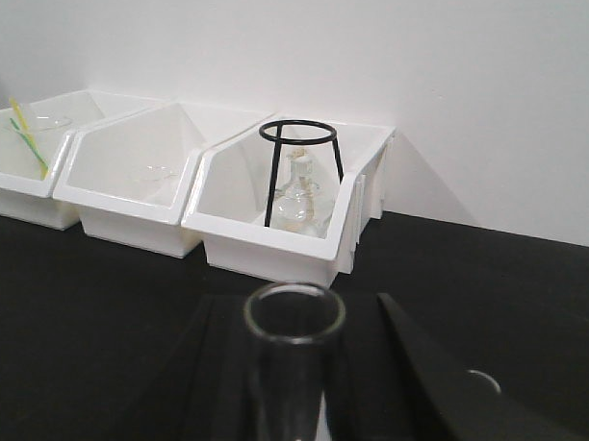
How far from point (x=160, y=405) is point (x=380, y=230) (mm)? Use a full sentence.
A string stretched from point (x=380, y=230) to point (x=160, y=405) would measure 505 millimeters.
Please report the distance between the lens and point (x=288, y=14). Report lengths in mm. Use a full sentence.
Point (x=288, y=14) lies at roughly 561 millimeters from the camera.
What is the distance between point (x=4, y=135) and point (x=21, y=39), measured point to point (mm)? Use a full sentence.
The 3D distance between point (x=4, y=135) and point (x=21, y=39) comes to 234 millimeters.
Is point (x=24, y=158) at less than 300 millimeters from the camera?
nope
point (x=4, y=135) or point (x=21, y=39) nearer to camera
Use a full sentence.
Between point (x=21, y=39) and point (x=4, y=135), the nearer to the camera turns out to be point (x=4, y=135).
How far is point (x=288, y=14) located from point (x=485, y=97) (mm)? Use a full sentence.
In the real scene, point (x=288, y=14) and point (x=485, y=97) are separated by 246 millimeters, point to point.
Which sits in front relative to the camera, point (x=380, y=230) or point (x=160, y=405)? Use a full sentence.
Looking at point (x=380, y=230) and point (x=160, y=405), what sits nearer the lens is point (x=160, y=405).
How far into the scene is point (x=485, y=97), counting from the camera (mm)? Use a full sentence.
From where the picture was taken, point (x=485, y=97) is about 520 millimeters away.
